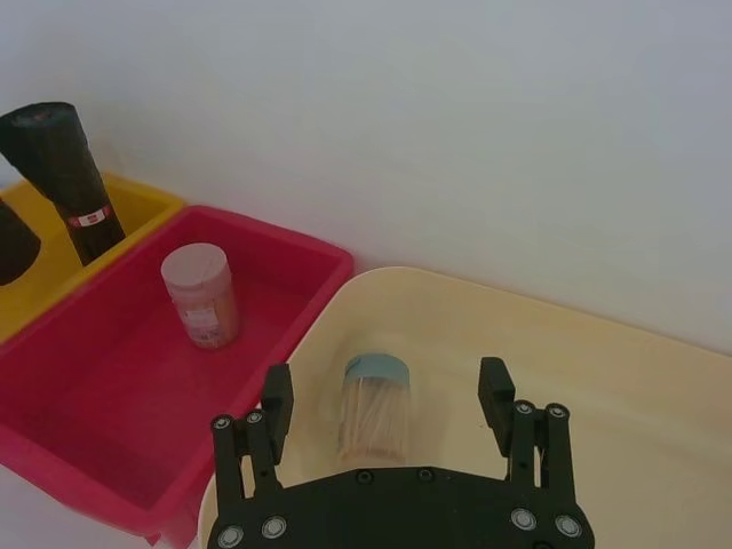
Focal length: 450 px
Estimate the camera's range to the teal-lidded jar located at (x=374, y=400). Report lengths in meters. About 0.313 meters
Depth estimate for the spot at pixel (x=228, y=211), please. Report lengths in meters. About 0.423 meters
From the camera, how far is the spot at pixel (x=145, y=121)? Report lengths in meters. About 0.396 meters
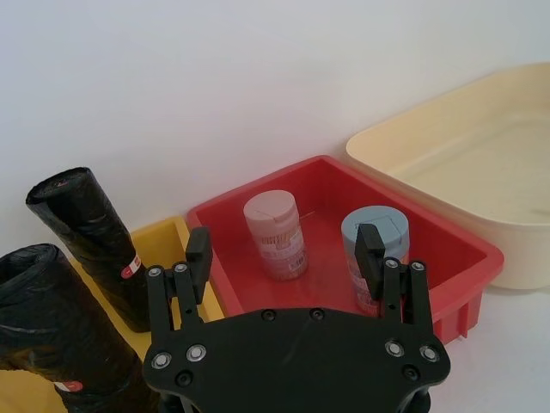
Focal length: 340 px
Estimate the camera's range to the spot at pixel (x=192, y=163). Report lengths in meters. About 0.357 meters
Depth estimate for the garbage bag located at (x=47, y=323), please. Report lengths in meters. About 0.170 meters
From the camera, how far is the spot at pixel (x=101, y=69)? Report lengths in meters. About 0.293 meters
